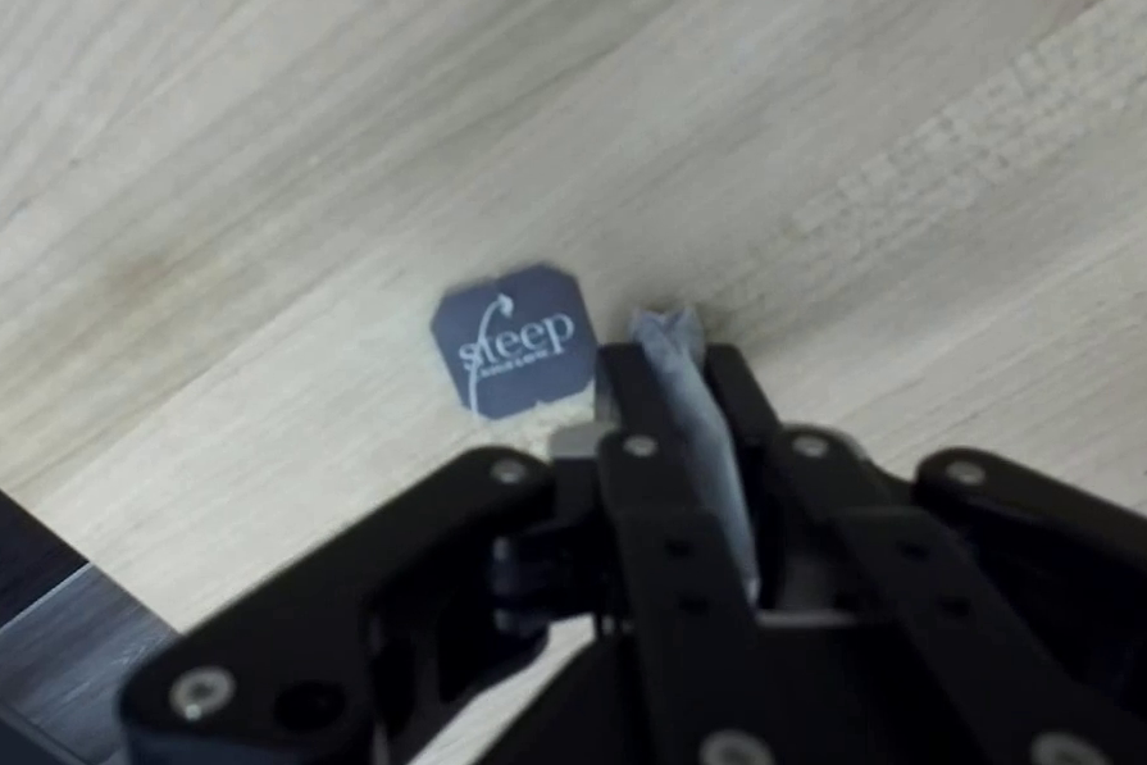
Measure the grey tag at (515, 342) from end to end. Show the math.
Real size ≈ 2.7 cm
Endpoints: (448, 365), (587, 318)
Size in pixels = sqrt((587 - 448)^2 + (365 - 318)^2) = 147 px
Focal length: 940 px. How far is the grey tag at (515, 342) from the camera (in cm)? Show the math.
Depth = focal length * real size / size in pixels = 940 * 2.7 / 147 = 17.3 cm
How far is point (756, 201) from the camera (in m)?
0.163
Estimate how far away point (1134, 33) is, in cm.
15.2
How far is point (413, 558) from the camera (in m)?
0.102
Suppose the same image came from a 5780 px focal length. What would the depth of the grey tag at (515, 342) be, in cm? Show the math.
Depth = focal length * real size / size in pixels = 5780 * 2.7 / 147 = 106.2 cm
